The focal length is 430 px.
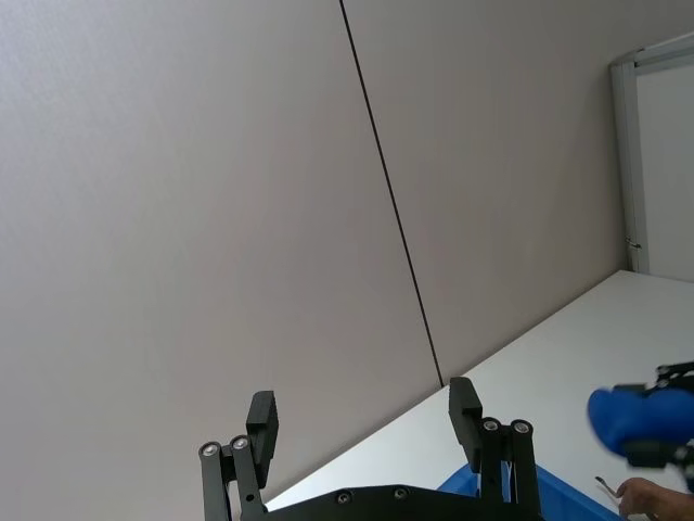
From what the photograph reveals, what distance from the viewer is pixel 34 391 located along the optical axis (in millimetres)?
379

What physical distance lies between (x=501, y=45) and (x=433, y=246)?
11.34 inches

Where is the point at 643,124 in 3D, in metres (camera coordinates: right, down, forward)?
(0.448, -0.197, 0.643)

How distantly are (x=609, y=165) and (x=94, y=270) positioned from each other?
762mm

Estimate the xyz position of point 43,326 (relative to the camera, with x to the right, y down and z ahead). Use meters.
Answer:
(-0.273, 0.064, 0.379)

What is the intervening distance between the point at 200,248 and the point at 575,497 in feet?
1.306

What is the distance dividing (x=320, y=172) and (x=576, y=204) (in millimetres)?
450

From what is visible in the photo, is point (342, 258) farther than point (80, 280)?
Yes

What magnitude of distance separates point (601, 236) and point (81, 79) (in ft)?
2.518

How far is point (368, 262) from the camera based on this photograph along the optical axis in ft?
1.739

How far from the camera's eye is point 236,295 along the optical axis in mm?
459

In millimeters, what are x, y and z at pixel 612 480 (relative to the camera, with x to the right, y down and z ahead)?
(253, 217, 407)

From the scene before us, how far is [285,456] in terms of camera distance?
0.507 metres

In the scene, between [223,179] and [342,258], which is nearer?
[223,179]

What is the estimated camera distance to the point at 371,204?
52.1cm

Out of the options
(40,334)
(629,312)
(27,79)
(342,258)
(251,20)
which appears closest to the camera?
(27,79)

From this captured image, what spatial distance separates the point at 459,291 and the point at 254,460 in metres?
0.492

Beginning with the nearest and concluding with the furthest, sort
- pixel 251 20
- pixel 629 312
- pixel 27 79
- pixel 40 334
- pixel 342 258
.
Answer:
pixel 27 79 < pixel 40 334 < pixel 251 20 < pixel 342 258 < pixel 629 312

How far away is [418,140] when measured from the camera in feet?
1.767

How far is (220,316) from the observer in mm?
452

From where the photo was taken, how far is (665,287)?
26.62 inches

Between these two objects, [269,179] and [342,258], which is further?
[342,258]

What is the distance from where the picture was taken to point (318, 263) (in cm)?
49.8
